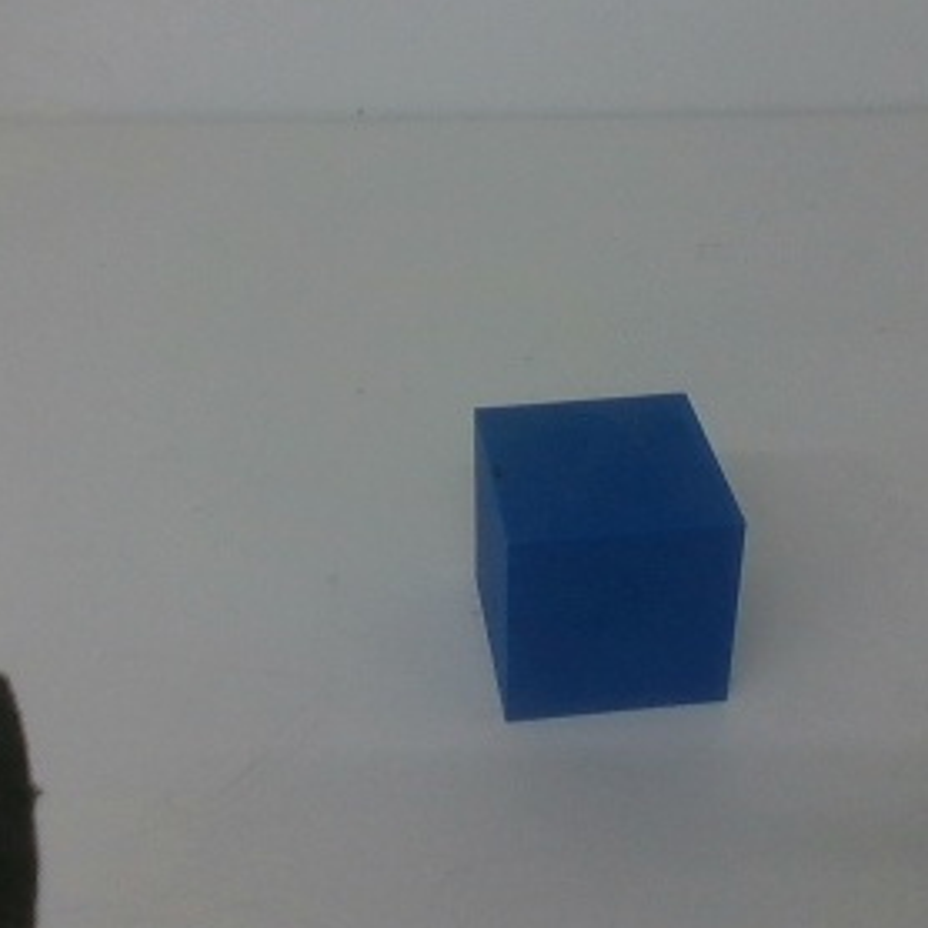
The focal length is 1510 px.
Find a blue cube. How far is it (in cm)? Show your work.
Position in the image: (605, 502)
Edges: (598, 402), (623, 709)
Apparent size = sqrt((623 - 598)**2 + (709 - 402)**2) = 308 px
Physical size ~ 6.8 cm
Depth = focal length * physical size / apparent size = 1510 * 6.8 / 308 = 33.3 cm
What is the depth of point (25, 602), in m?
0.377
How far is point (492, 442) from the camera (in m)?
0.337
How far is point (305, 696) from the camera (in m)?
0.347
